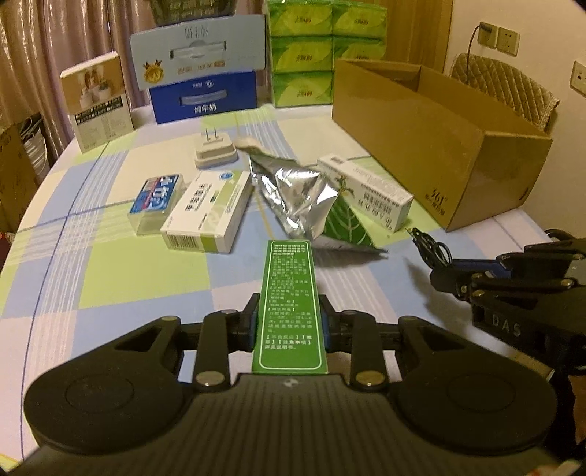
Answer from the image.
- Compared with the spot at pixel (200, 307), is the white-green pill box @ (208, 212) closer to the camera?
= no
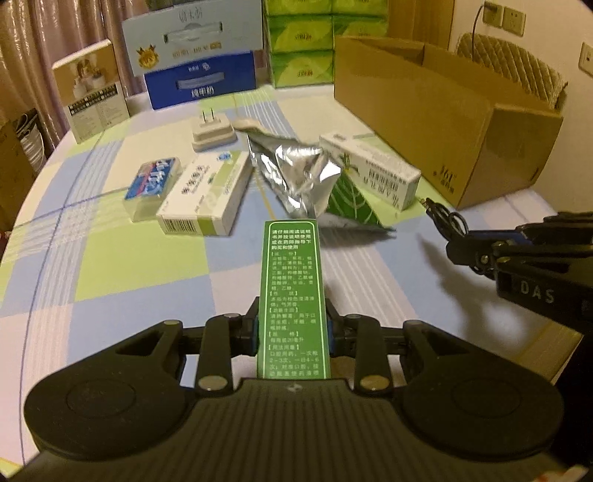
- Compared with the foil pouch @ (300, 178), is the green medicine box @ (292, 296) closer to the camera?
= yes
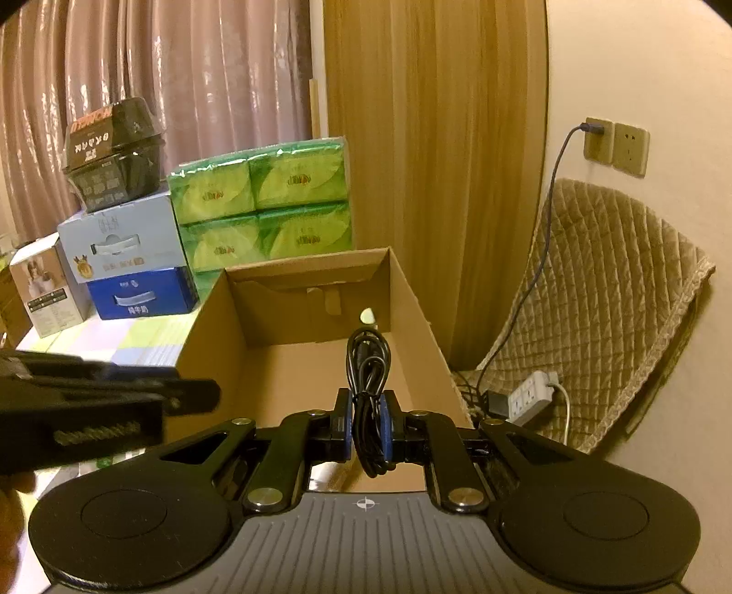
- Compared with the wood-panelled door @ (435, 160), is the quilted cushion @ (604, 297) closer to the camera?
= yes
